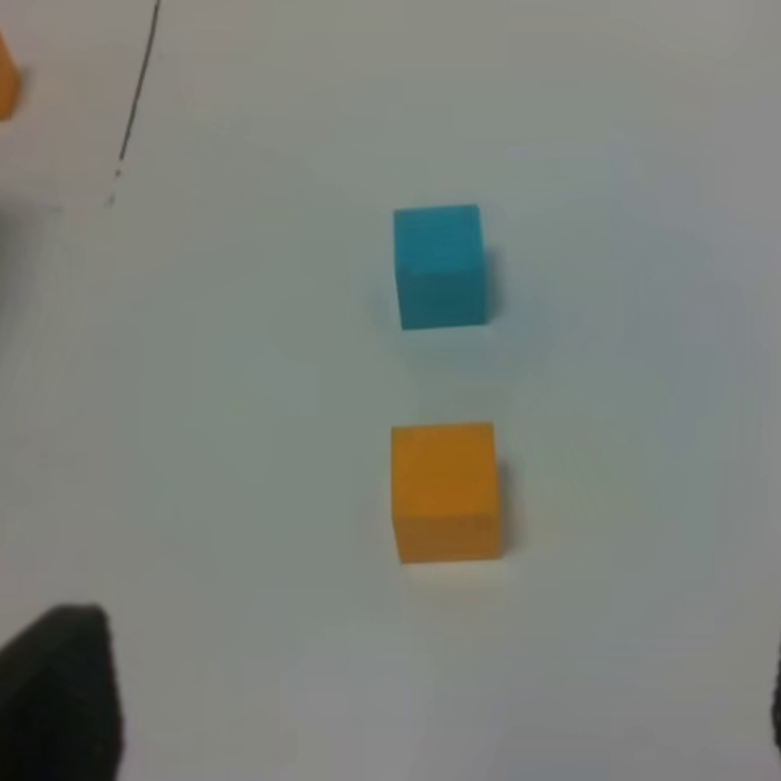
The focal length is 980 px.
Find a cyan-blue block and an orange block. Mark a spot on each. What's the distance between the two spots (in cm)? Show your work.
Cyan-blue block: at (440, 251), depth ~ 43.7 cm
Orange block: at (443, 464), depth ~ 37.1 cm
Gap in the image plane ~ 9.1 cm
Depth gap = 43.7 - 37.1 = 6.6 cm
Total distance = sqrt(gap in the image plane**2 + depth gap**2) = sqrt(9.1**2 + 6.6**2) = 11.2 cm
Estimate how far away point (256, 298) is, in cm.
48.0
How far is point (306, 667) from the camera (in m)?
0.361
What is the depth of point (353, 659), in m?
0.361
